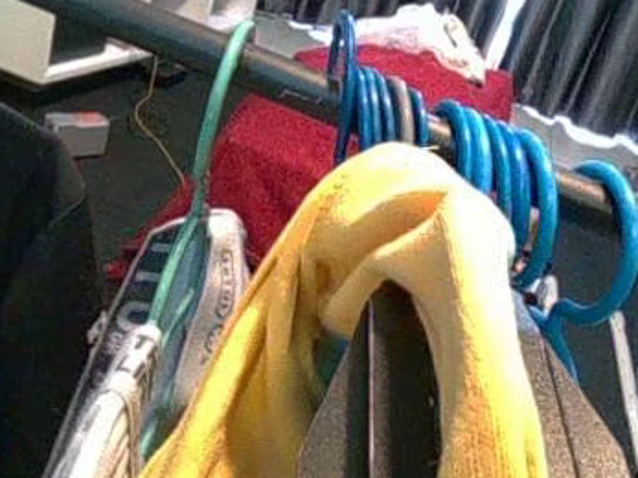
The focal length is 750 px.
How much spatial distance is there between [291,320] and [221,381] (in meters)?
0.021

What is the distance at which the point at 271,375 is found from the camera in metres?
0.120

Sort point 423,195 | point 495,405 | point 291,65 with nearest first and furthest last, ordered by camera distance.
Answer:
point 495,405 → point 423,195 → point 291,65

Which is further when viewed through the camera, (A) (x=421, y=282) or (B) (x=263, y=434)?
(B) (x=263, y=434)

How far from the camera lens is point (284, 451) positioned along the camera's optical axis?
0.400 ft

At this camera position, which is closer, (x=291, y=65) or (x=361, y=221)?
(x=361, y=221)

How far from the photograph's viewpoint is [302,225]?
0.130 metres

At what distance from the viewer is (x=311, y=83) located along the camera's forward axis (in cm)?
30.8

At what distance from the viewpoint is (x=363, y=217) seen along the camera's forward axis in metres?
0.101

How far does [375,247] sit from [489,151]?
17.1 cm

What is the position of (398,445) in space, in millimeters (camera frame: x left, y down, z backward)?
(-7, 19, -72)

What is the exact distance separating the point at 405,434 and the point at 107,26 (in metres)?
0.304

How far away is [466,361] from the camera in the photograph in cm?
7.1

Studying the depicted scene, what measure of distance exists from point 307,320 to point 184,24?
0.231 meters

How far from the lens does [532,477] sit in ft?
0.216

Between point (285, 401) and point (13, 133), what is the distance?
17.40 inches

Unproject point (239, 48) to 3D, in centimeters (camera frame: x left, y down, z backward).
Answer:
(3.3, -8.0, -31.0)

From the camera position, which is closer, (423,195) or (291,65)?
(423,195)

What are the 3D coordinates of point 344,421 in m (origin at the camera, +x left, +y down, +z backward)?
(-0.003, 0.018, -0.077)

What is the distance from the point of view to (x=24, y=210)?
0.531m

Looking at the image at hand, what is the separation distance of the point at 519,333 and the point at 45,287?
0.525 metres

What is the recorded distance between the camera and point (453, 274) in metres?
0.077

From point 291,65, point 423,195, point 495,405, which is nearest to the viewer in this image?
point 495,405
